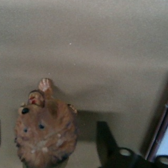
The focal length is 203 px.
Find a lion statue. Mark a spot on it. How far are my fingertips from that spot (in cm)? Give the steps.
Where the fingertips would meet: at (48, 136), depth ≈ 16.4 cm
Lion statue: at (45, 132), depth ≈ 8.9 cm
Forward = object depth − fingertip depth = 8.9 − 16.4 = -7.5 cm
Right of the fingertips ≈ 0.3 cm
Down from the fingertips ≈ -3.0 cm
Total distance = √(forward² + right² + down²) = √((-7.5)² + 0.3² + (-3.0)²) = 8.1 cm
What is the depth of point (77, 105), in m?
0.16
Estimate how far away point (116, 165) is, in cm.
9.8
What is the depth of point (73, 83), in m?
0.15
